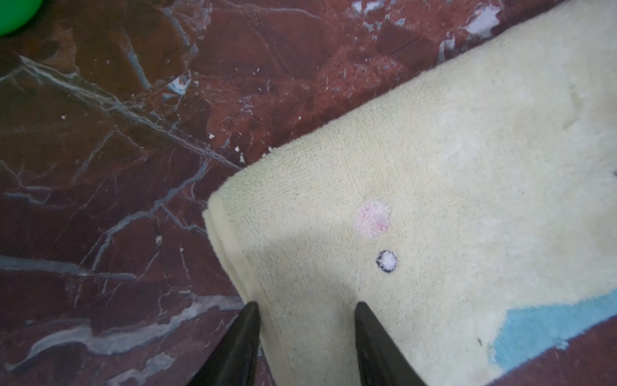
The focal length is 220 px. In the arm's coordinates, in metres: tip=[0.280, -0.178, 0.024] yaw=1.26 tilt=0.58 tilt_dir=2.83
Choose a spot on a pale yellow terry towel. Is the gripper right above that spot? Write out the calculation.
Pale yellow terry towel: pixel (463, 176)
Spot straight below the gripper: (305, 317)
Offset right in the picture: about 0.071 m
Offset up in the picture: about 0.057 m
Picture right, in the arm's axes = (cos(yaw), sin(yaw)) = (cos(1.26), sin(1.26)) = (0.306, 0.952)
Picture up, in the arm's axes = (-sin(yaw), cos(yaw)) = (-0.952, 0.306)
Move = offset right * picture right + offset up * picture up = 0.071 * (0.306, 0.952) + 0.057 * (-0.952, 0.306) = (-0.033, 0.085) m
Goal = tip + move = (0.280, -0.178) + (-0.033, 0.085) = (0.247, -0.093) m
Length of the move = sqrt((-0.033)^2 + 0.085^2) = 0.091 m
Lined up (within 0.02 m)? 0.091 >= 0.02, so no
